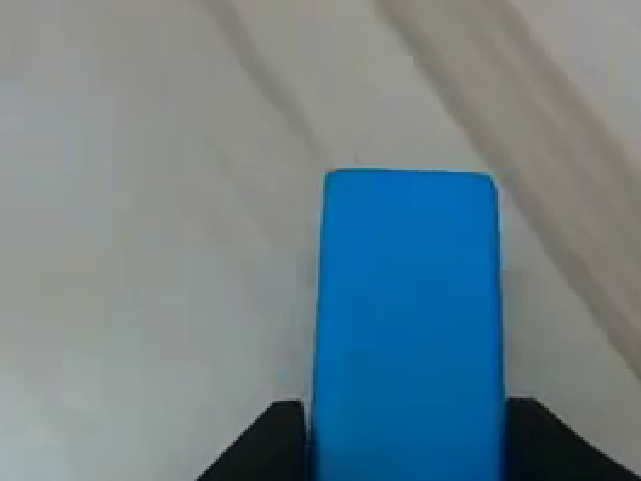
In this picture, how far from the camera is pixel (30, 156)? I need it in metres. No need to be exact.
about 0.13 m
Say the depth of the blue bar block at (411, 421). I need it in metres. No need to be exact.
about 0.09 m
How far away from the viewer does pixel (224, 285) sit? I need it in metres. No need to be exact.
about 0.12 m
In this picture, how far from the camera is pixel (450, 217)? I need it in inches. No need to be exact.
about 4 in
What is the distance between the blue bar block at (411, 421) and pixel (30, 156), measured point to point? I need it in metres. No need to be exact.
about 0.08 m
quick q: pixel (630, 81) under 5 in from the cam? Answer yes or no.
no
